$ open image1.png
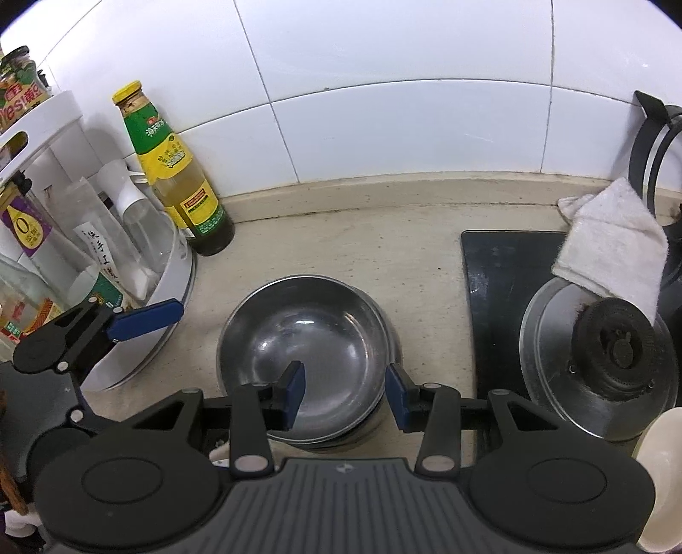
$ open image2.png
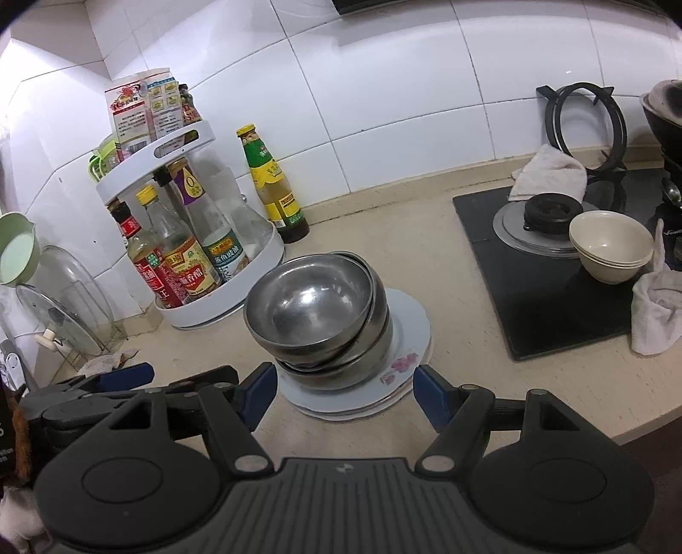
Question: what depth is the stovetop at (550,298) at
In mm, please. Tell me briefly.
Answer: The camera is 307 mm from the stovetop at (550,298).

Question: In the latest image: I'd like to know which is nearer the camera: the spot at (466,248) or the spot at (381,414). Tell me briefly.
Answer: The spot at (381,414) is closer to the camera.

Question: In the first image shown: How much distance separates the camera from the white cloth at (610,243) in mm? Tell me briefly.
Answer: About 266 mm.

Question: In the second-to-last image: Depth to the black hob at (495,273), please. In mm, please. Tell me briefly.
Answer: Its depth is about 312 mm.

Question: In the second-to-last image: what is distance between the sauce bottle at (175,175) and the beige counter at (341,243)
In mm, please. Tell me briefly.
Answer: Approximately 230 mm.

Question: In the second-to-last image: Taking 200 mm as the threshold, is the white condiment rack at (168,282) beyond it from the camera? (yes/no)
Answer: yes

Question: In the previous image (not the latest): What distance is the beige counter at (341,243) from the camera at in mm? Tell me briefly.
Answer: The depth is 394 mm.

